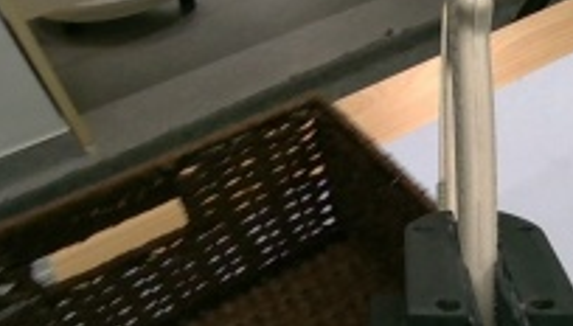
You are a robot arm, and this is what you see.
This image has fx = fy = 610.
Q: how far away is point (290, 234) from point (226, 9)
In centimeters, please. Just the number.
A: 164.8
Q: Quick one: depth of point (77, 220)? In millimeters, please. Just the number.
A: 327
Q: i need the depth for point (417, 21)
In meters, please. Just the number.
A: 1.755
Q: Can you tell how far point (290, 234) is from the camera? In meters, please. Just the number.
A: 0.399
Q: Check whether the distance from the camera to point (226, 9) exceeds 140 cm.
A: Yes
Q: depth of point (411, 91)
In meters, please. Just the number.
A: 0.565
